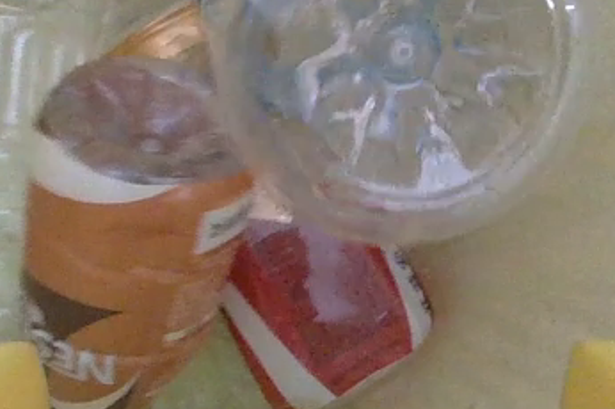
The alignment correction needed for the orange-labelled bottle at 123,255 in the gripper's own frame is 4.4 cm to the left and 3.4 cm down.
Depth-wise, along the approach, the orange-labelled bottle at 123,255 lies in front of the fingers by 7.1 cm.
